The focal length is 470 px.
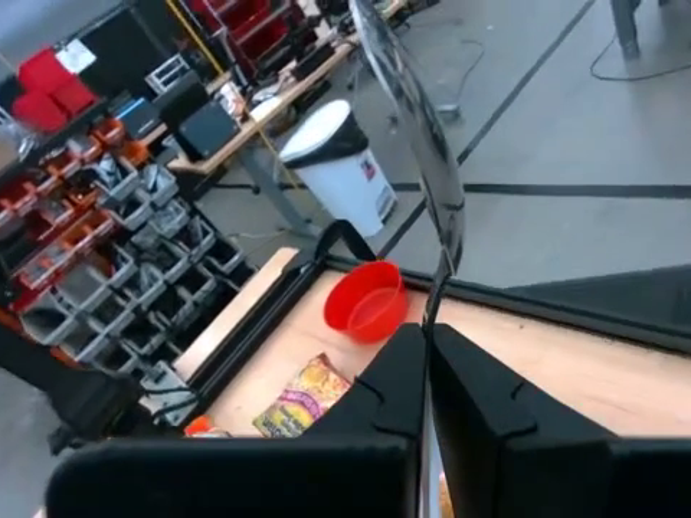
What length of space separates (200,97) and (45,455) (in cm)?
205.8

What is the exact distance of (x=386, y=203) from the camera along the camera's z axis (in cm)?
251.2

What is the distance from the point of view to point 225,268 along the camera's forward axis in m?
2.380

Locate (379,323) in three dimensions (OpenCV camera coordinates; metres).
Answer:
(0.043, 0.079, 0.574)

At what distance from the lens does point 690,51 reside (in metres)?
2.065

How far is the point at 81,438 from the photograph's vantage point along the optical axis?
23.61 inches

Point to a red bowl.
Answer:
(373, 304)

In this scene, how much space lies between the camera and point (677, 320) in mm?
742

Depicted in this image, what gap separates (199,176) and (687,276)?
2.107 metres

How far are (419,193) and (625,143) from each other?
3.334ft

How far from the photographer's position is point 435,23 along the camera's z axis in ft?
15.047

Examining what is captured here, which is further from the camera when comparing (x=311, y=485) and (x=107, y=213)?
(x=107, y=213)

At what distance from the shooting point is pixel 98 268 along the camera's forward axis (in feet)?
6.952

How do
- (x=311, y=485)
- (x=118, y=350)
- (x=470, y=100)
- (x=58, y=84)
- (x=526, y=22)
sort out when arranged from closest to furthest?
(x=311, y=485) < (x=58, y=84) < (x=118, y=350) < (x=470, y=100) < (x=526, y=22)

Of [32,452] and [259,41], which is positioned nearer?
[32,452]

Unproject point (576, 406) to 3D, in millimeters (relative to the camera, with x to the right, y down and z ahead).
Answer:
(204, 130, 395)

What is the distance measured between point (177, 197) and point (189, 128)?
1.063 ft

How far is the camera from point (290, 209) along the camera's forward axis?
9.380 ft
